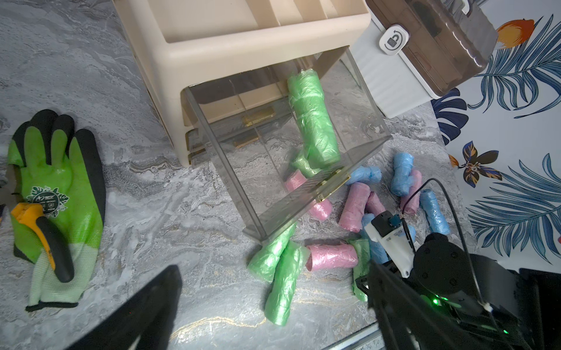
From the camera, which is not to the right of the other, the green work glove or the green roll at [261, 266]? the green work glove
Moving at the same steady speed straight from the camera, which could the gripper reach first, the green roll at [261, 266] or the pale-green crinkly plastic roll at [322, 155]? the pale-green crinkly plastic roll
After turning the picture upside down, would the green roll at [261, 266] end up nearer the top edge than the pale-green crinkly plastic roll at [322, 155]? yes
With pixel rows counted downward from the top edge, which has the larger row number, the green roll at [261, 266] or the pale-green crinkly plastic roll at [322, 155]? the green roll
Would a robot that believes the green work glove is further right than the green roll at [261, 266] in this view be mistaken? yes
